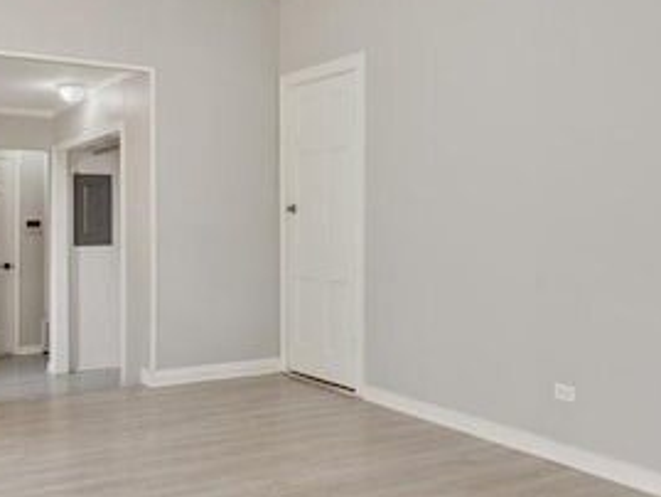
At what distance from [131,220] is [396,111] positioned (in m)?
2.13

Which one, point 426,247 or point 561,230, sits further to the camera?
point 426,247

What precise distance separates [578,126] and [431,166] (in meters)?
0.99

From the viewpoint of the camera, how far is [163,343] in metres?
5.15

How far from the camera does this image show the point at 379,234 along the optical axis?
185 inches

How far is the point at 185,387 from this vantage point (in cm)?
508

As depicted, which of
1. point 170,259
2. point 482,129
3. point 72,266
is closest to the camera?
point 482,129

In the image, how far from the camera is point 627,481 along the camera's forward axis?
3.36 m

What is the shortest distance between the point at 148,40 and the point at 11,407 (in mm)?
2560

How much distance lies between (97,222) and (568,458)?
468 cm

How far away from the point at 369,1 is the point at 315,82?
745mm

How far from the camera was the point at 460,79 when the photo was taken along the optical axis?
4129mm

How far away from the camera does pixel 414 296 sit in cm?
449

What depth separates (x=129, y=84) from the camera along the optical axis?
17.8ft

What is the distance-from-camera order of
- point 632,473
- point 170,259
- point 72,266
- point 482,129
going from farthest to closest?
point 72,266 > point 170,259 > point 482,129 > point 632,473

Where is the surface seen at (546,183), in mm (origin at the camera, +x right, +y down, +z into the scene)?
(1028, -320, 3676)

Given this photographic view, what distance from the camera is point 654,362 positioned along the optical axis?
128 inches

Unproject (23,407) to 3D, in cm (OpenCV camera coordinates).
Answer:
(-192, 98, 459)

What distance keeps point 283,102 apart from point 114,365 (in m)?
3.00

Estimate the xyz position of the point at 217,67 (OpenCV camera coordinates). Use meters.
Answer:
(-0.83, -1.31, 5.31)

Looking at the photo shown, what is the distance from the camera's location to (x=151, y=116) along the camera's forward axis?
5.08 m

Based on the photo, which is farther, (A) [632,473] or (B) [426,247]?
(B) [426,247]

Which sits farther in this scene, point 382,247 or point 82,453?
point 382,247
